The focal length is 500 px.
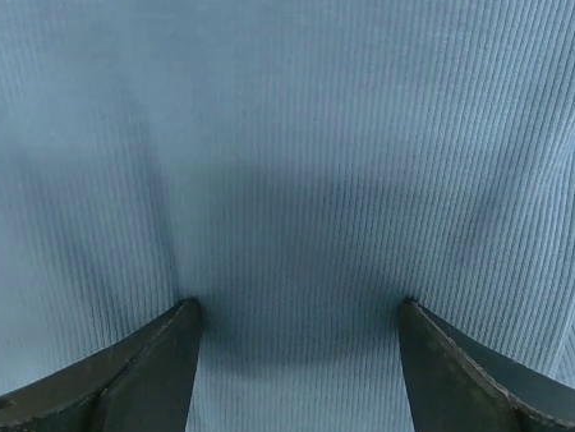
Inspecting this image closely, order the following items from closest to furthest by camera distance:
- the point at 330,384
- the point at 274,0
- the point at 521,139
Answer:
1. the point at 274,0
2. the point at 521,139
3. the point at 330,384

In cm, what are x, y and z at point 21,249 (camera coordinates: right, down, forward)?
(-7.9, 1.0, 15.1)

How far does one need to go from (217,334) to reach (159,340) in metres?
0.039

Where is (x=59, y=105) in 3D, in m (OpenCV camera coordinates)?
(-0.059, -0.029, 0.134)

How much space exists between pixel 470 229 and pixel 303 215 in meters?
0.047

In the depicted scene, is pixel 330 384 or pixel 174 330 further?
pixel 330 384

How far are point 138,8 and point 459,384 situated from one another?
106mm

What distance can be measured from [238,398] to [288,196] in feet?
0.250

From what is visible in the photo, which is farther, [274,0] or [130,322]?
[130,322]

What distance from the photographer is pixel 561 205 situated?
0.144 metres

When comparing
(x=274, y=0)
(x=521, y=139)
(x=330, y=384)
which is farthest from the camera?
(x=330, y=384)

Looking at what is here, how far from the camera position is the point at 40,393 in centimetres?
8.0

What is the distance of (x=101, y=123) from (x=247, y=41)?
4.5 cm

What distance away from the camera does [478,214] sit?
13.7 cm

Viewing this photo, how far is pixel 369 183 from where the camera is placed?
0.431 feet

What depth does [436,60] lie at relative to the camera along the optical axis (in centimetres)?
12.3

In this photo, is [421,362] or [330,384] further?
[330,384]

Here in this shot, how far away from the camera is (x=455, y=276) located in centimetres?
13.8

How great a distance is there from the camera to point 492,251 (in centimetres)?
13.8

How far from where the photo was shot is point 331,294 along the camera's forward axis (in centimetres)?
14.0

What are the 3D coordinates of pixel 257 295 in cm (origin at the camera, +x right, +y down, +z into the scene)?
(-0.8, 2.2, 14.0)

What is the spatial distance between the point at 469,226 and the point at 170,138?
84 millimetres

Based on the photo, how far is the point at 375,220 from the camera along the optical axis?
0.133 m
